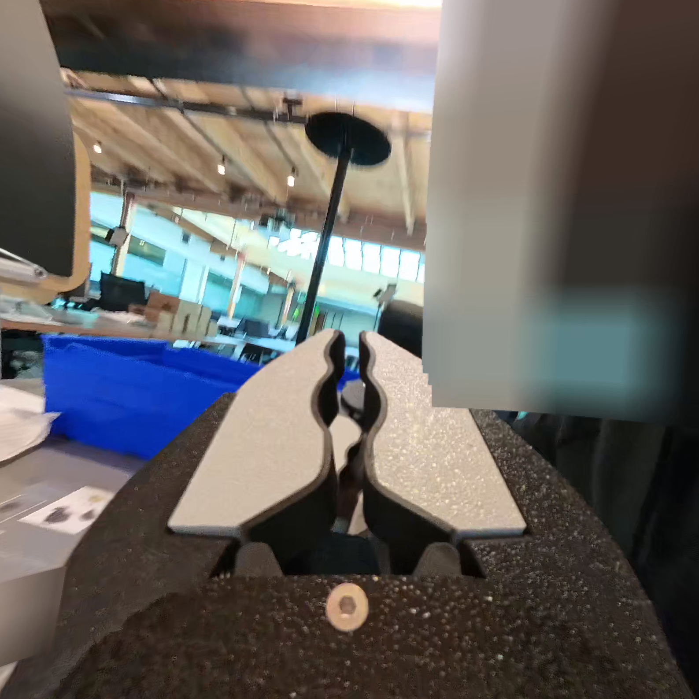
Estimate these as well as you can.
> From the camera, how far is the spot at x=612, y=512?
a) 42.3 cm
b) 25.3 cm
b
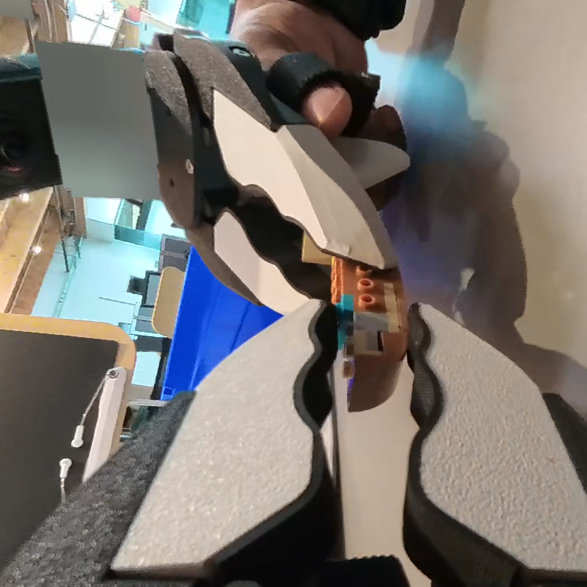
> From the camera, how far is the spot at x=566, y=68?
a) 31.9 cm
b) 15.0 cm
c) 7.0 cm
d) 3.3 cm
b
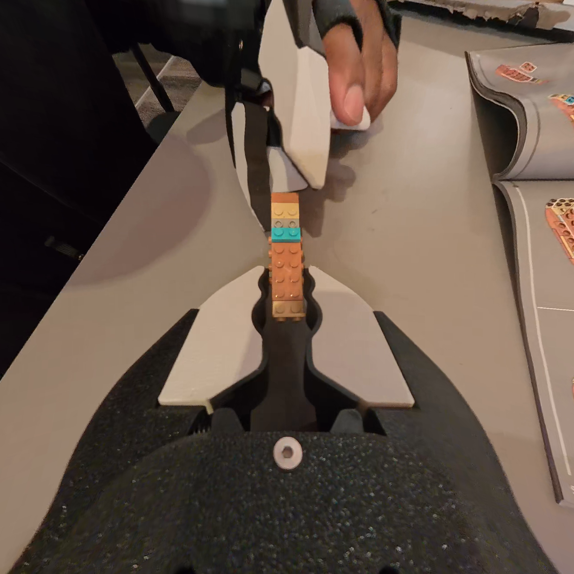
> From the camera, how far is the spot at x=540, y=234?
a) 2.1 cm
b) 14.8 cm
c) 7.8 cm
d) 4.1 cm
b
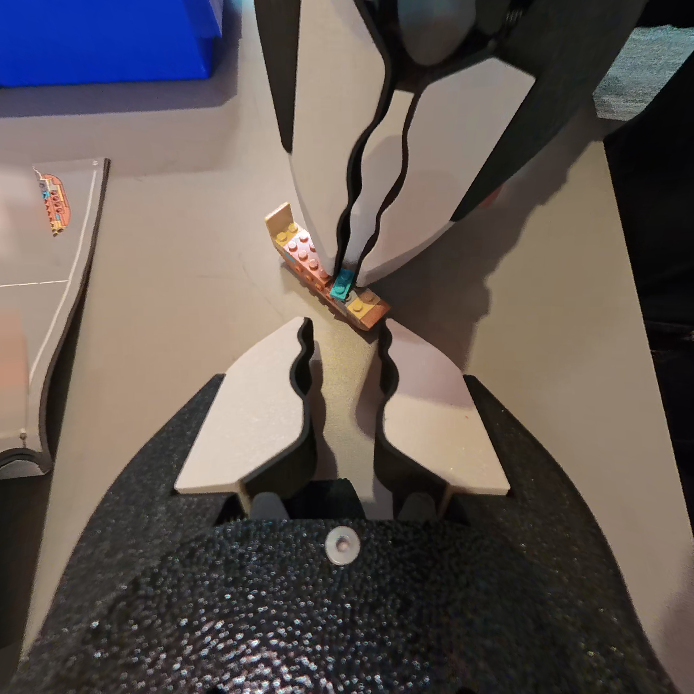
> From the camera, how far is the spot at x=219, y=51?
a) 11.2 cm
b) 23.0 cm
b
